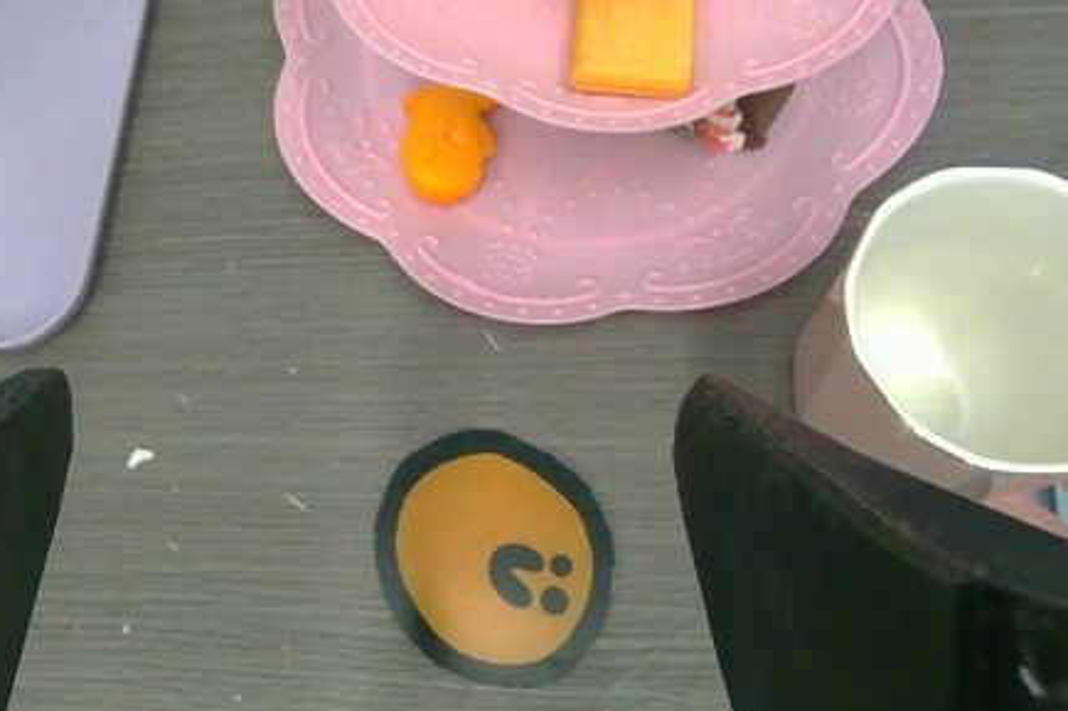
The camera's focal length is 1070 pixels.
(1) To get the pink mug out of the picture by the shortest sideways route, do I slide it right or left?
Solution: right
(2) If the image is split into two equal columns numbered 0 and 1 from the left, which holds the pink mug, column 0 or column 1?
Solution: column 1
